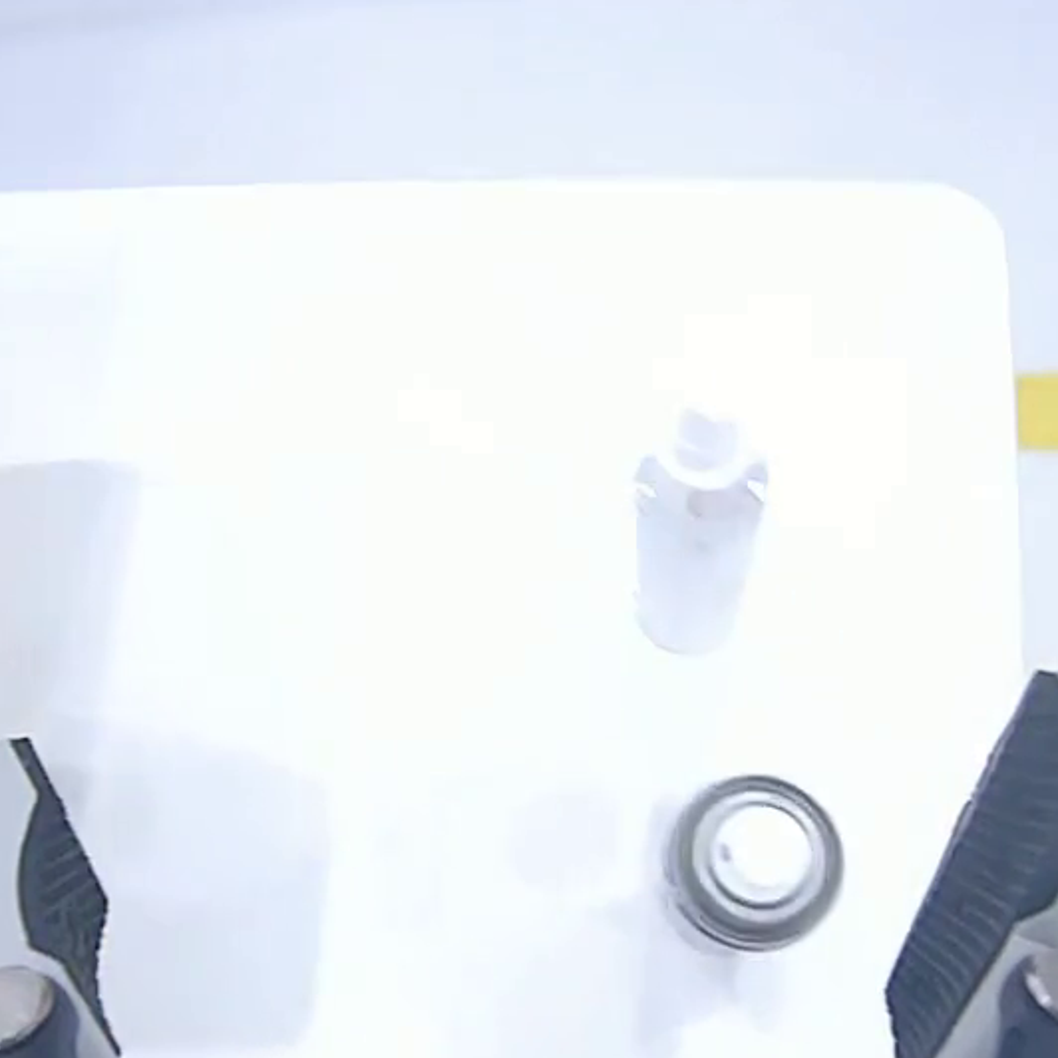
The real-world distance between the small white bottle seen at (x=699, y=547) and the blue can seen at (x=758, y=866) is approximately 9.7 cm.
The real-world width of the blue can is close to 4.3 cm.
